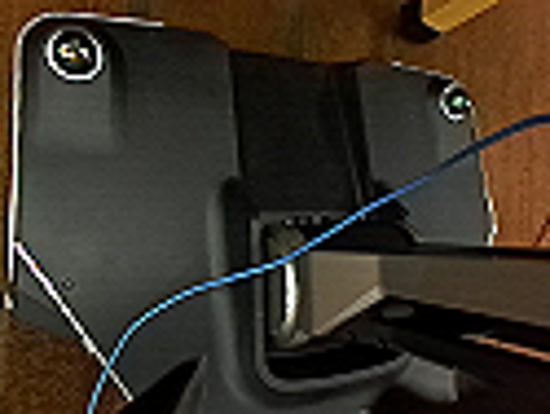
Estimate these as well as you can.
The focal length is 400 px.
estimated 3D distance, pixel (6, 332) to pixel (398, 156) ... 63.9 centimeters
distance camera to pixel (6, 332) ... 59.7 centimeters
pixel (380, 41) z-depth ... 95.6 centimeters
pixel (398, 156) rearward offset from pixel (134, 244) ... 16.7 centimeters
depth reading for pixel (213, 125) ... 45.6 centimeters
